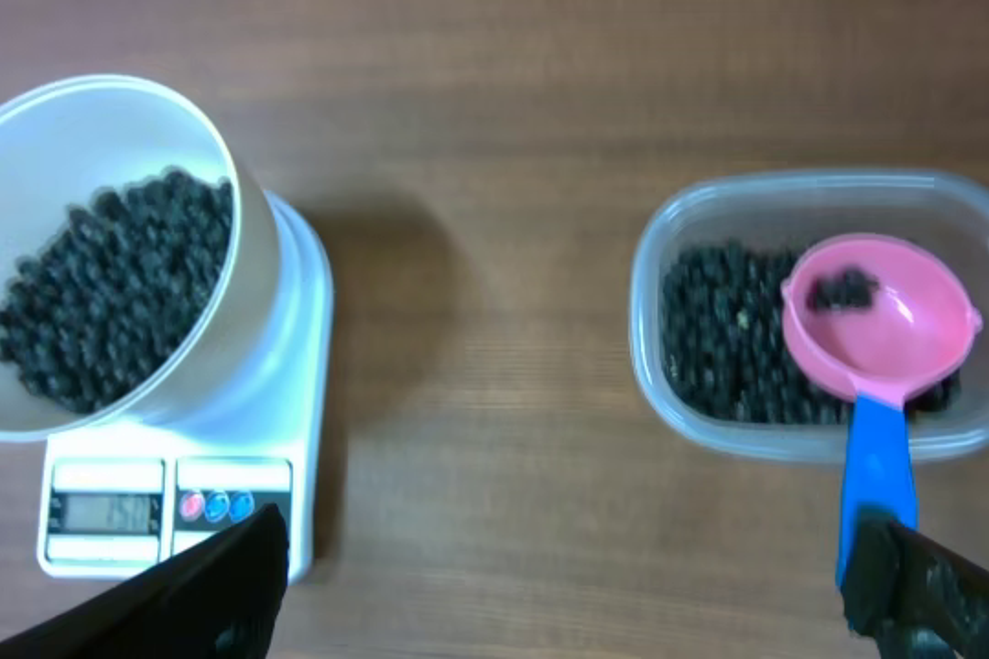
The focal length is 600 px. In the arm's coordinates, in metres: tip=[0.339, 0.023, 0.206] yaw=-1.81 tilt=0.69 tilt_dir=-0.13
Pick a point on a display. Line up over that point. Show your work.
Display: at (116, 513)
Going straight down, the gripper lands at: (614, 503)
Error right in the picture ≈ -0.264 m
Error up in the picture ≈ -0.008 m
Picture right, in the arm's axes = (cos(yaw), sin(yaw)) = (cos(-1.81), sin(-1.81)) = (-0.237, -0.972)
Picture up, in the arm's axes = (-sin(yaw), cos(yaw)) = (0.972, -0.237)
Move = error right · picture right + error up · picture up = -0.264 · (-0.237, -0.972) + (-0.008) · (0.972, -0.237) = (0.055, 0.259) m
Target = tip + move = (0.339, 0.023) + (0.055, 0.259) = (0.394, 0.282) m
Length of the move = √(0.055² + 0.259²) = 0.265 m
Lined up before the move (within 0.02 m)? 0.265 ≥ 0.02, so no
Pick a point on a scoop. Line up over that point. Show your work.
Scoop: at (881, 350)
Going straight down, the gripper lands at: (614, 503)
Error right in the picture ≈ 0.126 m
Error up in the picture ≈ 0.071 m
Picture right, in the arm's axes = (cos(yaw), sin(yaw)) = (cos(-1.81), sin(-1.81)) = (-0.237, -0.972)
Picture up, in the arm's axes = (-sin(yaw), cos(yaw)) = (0.972, -0.237)
Move = error right · picture right + error up · picture up = 0.126 · (-0.237, -0.972) + 0.071 · (0.972, -0.237) = (0.039, -0.139) m
Target = tip + move = (0.339, 0.023) + (0.039, -0.139) = (0.378, -0.116) m
Length of the move = √(0.039² + (-0.139)²) = 0.144 m
Lined up before the move (within 0.02 m)? 0.144 ≥ 0.02, so no
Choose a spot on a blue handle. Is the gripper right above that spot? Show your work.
Blue handle: at (878, 473)
Going straight down, the gripper lands at: (614, 503)
Error right in the picture ≈ 0.096 m
Error up in the picture ≈ 0.014 m
Picture right, in the arm's axes = (cos(yaw), sin(yaw)) = (cos(-1.81), sin(-1.81)) = (-0.237, -0.972)
Picture up, in the arm's axes = (-sin(yaw), cos(yaw)) = (0.972, -0.237)
Move = error right · picture right + error up · picture up = 0.096 · (-0.237, -0.972) + 0.014 · (0.972, -0.237) = (-0.009, -0.097) m
Target = tip + move = (0.339, 0.023) + (-0.009, -0.097) = (0.330, -0.074) m
Length of the move = √((-0.009)² + (-0.097)²) = 0.097 m
Lined up (within 0.02 m)? 0.097 ≥ 0.02, so no
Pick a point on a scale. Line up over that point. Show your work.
Scale: at (149, 486)
Going straight down, the gripper lands at: (614, 503)
Error right in the picture ≈ -0.246 m
Error up in the picture ≈ 0.007 m
Picture right, in the arm's axes = (cos(yaw), sin(yaw)) = (cos(-1.81), sin(-1.81)) = (-0.237, -0.972)
Picture up, in the arm's axes = (-sin(yaw), cos(yaw)) = (0.972, -0.237)
Move = error right · picture right + error up · picture up = -0.246 · (-0.237, -0.972) + 0.007 · (0.972, -0.237) = (0.065, 0.237) m
Target = tip + move = (0.339, 0.023) + (0.065, 0.237) = (0.404, 0.260) m
Length of the move = √(0.065² + 0.237²) = 0.246 m
Lined up before the move (within 0.02 m)? 0.246 ≥ 0.02, so no
